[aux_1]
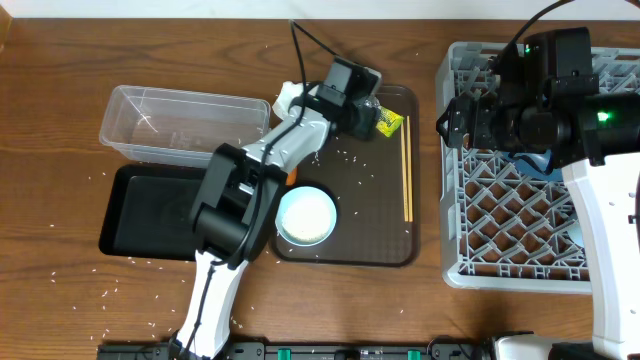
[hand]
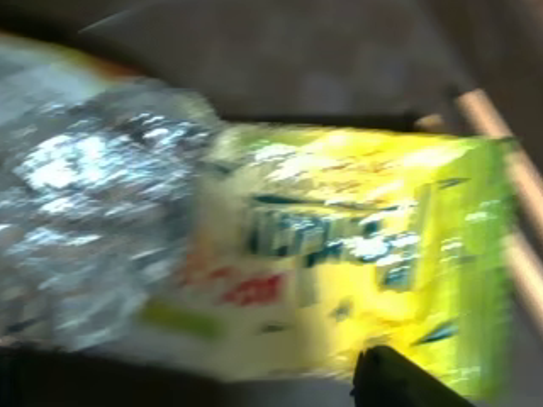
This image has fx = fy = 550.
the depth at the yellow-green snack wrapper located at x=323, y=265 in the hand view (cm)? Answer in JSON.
{"answer_cm": 11.9}
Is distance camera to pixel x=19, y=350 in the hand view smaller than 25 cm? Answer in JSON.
{"answer": true}
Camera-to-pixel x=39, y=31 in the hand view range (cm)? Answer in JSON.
{"answer_cm": 11.6}
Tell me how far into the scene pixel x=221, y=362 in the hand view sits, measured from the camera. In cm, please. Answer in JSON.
{"answer_cm": 11.3}
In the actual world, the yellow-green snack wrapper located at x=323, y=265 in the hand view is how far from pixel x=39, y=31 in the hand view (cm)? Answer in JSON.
{"answer_cm": 8.0}
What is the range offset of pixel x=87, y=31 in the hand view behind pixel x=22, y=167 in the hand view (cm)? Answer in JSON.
{"answer_cm": 2.8}
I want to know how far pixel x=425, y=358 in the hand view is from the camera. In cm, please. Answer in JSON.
{"answer_cm": 12.3}
